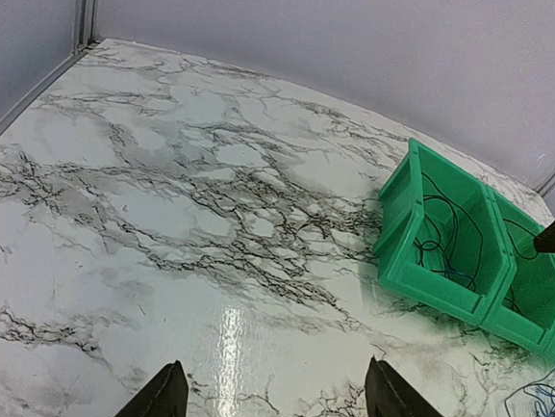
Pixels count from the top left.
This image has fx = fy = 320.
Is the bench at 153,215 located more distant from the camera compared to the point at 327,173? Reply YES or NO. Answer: NO.
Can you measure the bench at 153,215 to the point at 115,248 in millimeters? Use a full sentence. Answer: A straight line from the bench at 153,215 to the point at 115,248 would be 46 mm long.
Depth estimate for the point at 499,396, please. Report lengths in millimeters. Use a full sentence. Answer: In camera coordinates, the point at 499,396 has a depth of 242 mm.
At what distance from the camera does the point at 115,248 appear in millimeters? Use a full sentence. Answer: The distance from the camera to the point at 115,248 is 226 mm.
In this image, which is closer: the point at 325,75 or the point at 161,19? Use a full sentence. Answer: The nearer to the camera, of the point at 325,75 and the point at 161,19, is the point at 161,19.
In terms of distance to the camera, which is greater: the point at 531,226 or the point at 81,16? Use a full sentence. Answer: Of the point at 531,226 and the point at 81,16, the one sitting further away is the point at 81,16.
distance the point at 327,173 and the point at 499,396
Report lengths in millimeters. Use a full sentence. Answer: A straight line from the point at 327,173 to the point at 499,396 would be 321 mm long.
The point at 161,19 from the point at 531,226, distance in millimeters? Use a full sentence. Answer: The direct distance between the point at 161,19 and the point at 531,226 works out to 661 mm.
